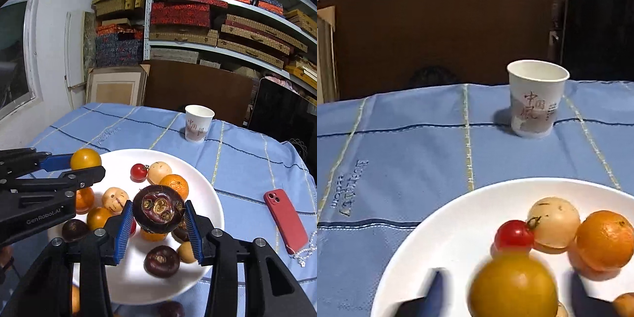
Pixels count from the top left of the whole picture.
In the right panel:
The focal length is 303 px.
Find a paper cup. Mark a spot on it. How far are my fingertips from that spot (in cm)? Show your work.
Where the fingertips would meet: pixel (505, 280), depth ≈ 13.1 cm
Paper cup: pixel (537, 104), depth ≈ 33.0 cm
Forward = object depth - fingertip depth = 33.0 - 13.1 = 19.9 cm
Right of the fingertips ≈ 3.7 cm
Down from the fingertips ≈ -14.5 cm
Straight-line distance = √(forward² + right² + down²) = √(19.9² + 3.7² + (-14.5)²) = 24.9 cm
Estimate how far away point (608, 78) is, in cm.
111.4
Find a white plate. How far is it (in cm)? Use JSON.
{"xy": [432, 251], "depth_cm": 20.7}
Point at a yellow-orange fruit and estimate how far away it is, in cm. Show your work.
Position in the image: (513, 296)
Edges: (471, 280), (557, 309)
Apparent size = √((557 - 471)² + (309 - 280)²) = 91 px
Real size ≈ 3.1 cm
Distance = focal length · real size / apparent size = 303 · 3.1 / 91 = 10.3 cm
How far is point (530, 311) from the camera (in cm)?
9.4
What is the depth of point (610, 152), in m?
0.357
